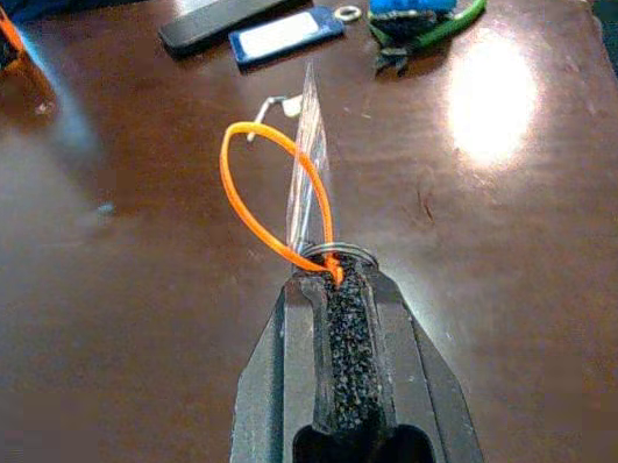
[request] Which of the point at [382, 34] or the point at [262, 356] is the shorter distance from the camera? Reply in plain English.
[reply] Looking at the point at [382, 34] and the point at [262, 356], what sits nearer the lens is the point at [262, 356].
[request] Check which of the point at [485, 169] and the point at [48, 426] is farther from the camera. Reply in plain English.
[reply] Of the point at [485, 169] and the point at [48, 426], the one with the larger depth is the point at [485, 169].
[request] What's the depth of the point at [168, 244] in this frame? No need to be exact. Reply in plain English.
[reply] The camera depth at the point at [168, 244] is 242 mm.
